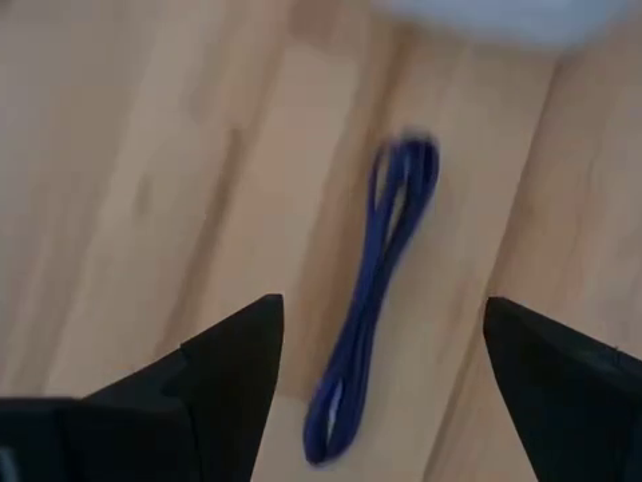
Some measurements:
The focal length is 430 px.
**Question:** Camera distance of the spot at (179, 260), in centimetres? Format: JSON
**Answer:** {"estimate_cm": 23.5}

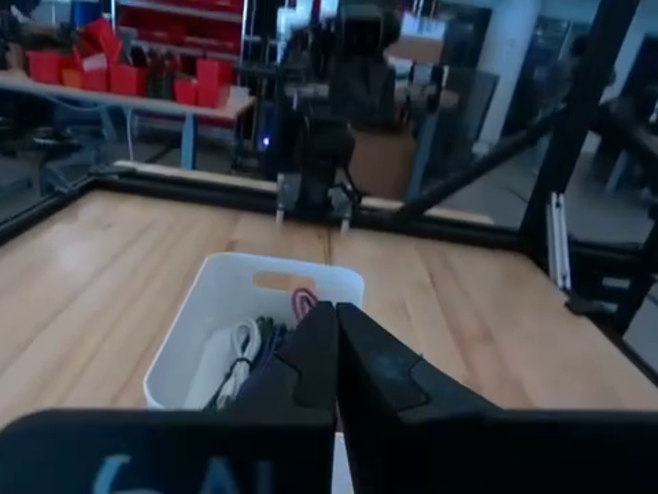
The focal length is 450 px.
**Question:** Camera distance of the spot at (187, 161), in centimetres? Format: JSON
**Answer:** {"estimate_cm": 230.7}

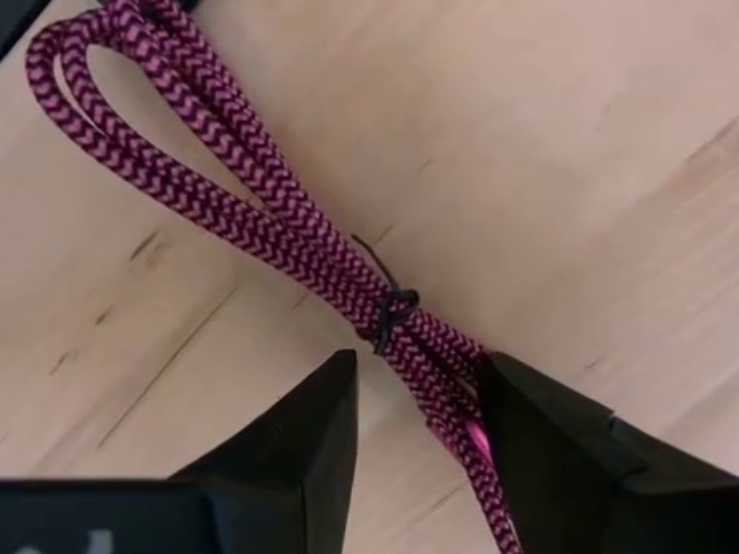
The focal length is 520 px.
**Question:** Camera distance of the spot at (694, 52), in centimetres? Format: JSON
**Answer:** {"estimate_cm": 9.0}

